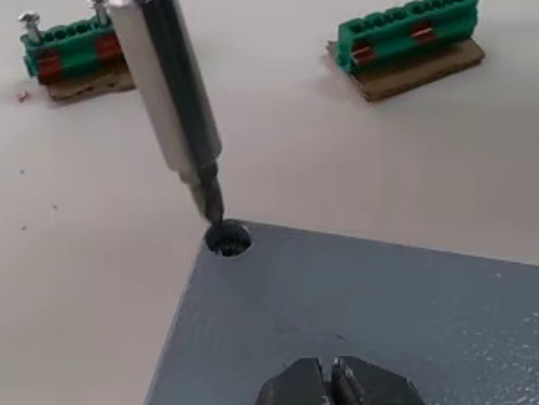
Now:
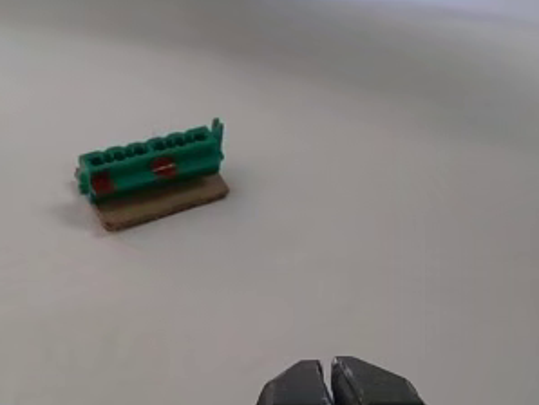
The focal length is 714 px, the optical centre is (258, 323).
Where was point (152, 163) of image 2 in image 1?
[411, 28]
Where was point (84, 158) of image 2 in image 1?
[344, 26]
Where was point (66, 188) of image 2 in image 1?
[320, 62]
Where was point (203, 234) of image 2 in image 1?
[464, 100]
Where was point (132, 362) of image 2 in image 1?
[414, 225]
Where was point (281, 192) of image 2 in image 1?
out of view
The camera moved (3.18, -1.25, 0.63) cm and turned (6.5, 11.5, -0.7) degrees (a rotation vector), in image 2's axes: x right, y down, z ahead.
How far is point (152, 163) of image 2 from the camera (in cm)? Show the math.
Match in image 1: (411, 28)
Lens distortion: small
Without the rotation = (411, 28) rotated by (-6.5, -11.5, 0.7) degrees = (265, 125)
Shift in x = 265 - 152 = 113 px
Pixels from centre = 265 - 258 = 7 px
Depth = (focal length · move right - pixels from centre · move ahead) / shift = (714 · 3.18 - 7 · 0.63) / 113 = (2270.52 - 4.41) / 113 = 2266.11 / 113 = 20.1 cm
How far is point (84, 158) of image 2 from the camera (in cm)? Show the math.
Match in image 1: (344, 26)
Lens distortion: small
Without the rotation = (344, 26) rotated by (-6.5, -11.5, 0.7) degrees = (202, 118)
Shift in x = 202 - 84 = 118 px
Pixels from centre = 202 - 258 = -56 px
Depth = (focal length · move right - pixels from centre · move ahead) / shift = (714 · 3.18 - (-56) · 0.63) / 118 = (2270.52 - (-35.28)) / 118 = 2305.8 / 118 = 19.5 cm
